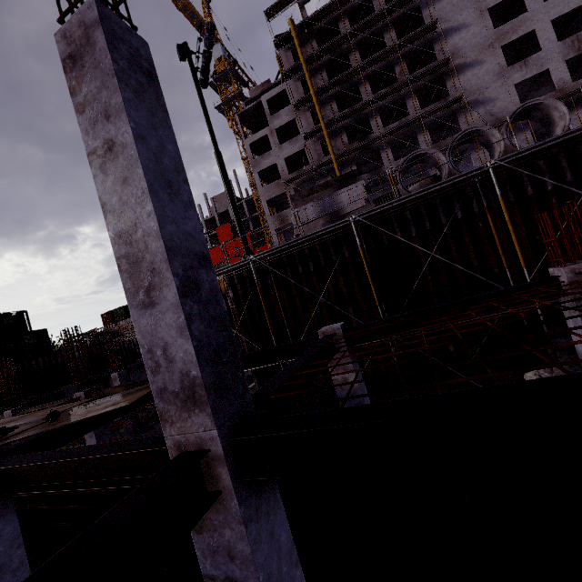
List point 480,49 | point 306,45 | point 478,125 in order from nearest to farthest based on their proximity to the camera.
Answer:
point 478,125
point 480,49
point 306,45

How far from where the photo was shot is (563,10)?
26.5m

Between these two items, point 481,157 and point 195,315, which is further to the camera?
point 481,157

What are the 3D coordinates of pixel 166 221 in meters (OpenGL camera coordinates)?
(-1.12, 0.63, -2.62)

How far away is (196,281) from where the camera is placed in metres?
2.75

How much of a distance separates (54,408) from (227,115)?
2293 inches

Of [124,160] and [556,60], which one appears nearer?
[124,160]

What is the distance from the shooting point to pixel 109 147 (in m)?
2.66

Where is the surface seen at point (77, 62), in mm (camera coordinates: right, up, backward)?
(-2007, 2152, -2738)

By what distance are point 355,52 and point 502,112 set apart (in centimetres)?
1718

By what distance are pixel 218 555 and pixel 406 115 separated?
145 ft

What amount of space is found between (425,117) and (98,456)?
37.6 metres

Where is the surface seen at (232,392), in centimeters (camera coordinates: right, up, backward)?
(-55, -95, -274)

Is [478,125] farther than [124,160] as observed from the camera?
Yes

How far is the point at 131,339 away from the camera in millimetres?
39531

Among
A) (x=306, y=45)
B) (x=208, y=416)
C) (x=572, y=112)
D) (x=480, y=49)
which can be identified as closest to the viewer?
(x=208, y=416)

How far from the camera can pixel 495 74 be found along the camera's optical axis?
93.8ft

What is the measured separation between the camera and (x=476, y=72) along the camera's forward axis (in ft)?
95.5

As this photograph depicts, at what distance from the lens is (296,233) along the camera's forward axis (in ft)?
51.8

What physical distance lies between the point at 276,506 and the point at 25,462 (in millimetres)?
3490

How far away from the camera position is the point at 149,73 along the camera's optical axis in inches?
119

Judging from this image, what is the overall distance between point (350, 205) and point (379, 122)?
80.4 ft

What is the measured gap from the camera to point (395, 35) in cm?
3156
